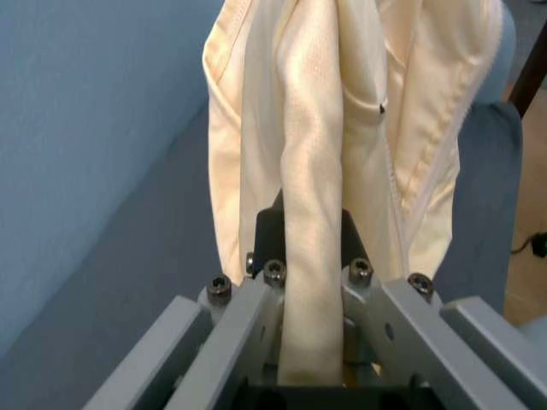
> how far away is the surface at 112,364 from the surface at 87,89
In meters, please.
I'd say 0.325 m.
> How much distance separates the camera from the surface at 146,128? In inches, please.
Close to 22.0 in.
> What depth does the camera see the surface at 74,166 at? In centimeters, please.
I'd say 45.9 cm.
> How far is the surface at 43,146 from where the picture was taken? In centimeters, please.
It's roughly 41.4 cm from the lens.
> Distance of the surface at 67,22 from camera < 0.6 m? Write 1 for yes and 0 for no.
1
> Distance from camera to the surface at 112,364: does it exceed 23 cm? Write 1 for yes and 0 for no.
1
